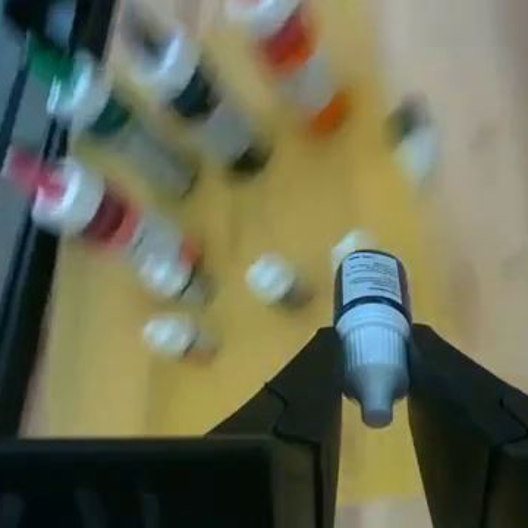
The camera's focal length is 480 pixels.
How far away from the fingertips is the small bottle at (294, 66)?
18.8 centimeters
